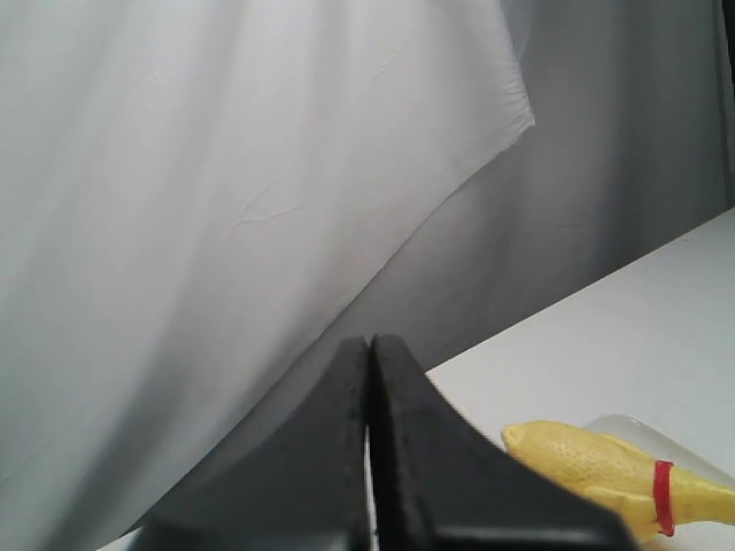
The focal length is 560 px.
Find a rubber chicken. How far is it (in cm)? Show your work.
Position in the image: (595, 465)
Opposite edges: (502, 434), (698, 520)
Size in the image = sqrt((698 - 502)**2 + (520 - 434)**2) = 214 px
True size ~ 14.5 cm
Depth = focal length * true size / size in the image = 560 * 14.5 / 214 = 37.9 cm
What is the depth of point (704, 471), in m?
0.48
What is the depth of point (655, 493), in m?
0.36
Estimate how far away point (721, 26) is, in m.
0.99
